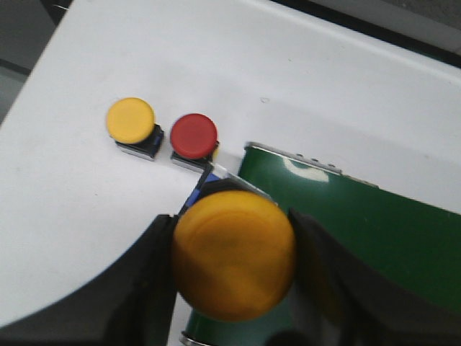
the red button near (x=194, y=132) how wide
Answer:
0.037 meters
